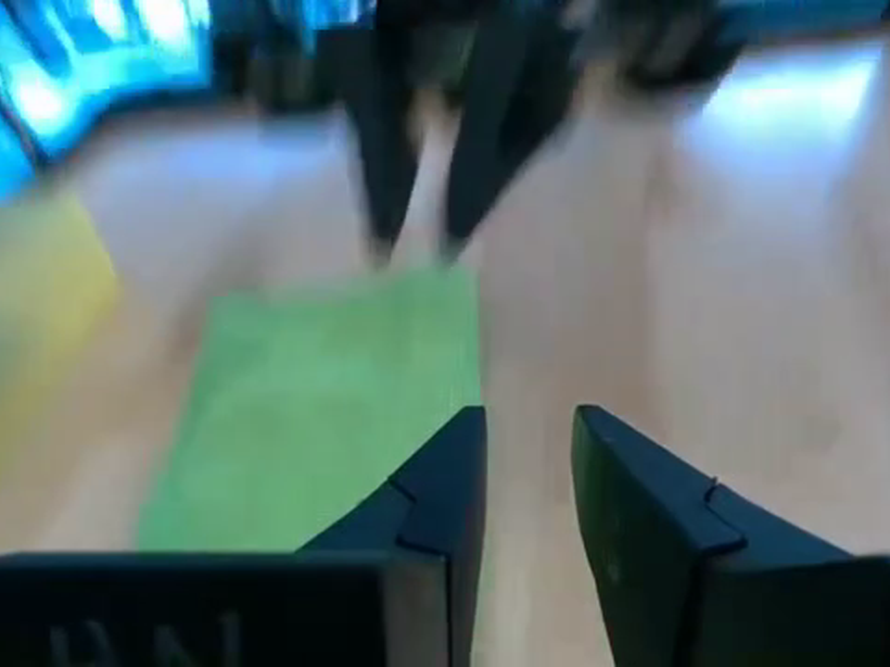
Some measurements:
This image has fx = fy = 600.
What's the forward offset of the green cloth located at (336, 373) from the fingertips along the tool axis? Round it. 20 cm
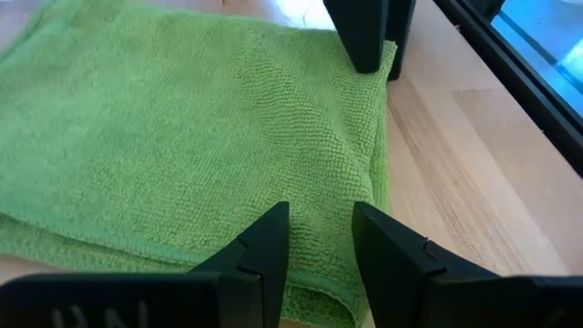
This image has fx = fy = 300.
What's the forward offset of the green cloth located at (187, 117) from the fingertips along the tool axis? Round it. 5 cm
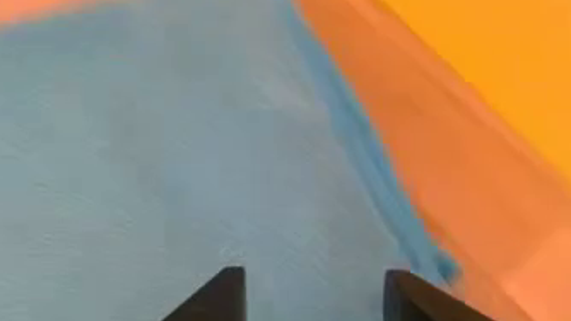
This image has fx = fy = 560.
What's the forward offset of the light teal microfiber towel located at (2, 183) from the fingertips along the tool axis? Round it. 7 cm
